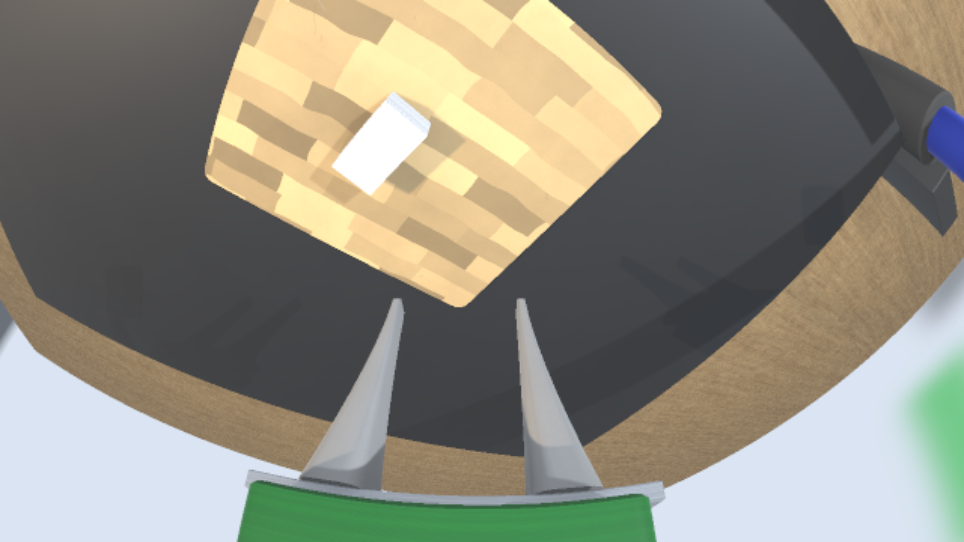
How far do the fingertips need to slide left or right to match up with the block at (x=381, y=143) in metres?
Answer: 0.051 left
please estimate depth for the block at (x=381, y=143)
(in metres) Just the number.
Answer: 0.216
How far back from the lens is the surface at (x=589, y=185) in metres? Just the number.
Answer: 0.262
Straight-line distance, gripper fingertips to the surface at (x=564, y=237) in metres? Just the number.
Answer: 0.170
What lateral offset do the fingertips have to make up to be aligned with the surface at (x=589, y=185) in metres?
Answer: 0.086 right
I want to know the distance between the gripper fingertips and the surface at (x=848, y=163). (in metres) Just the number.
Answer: 0.383
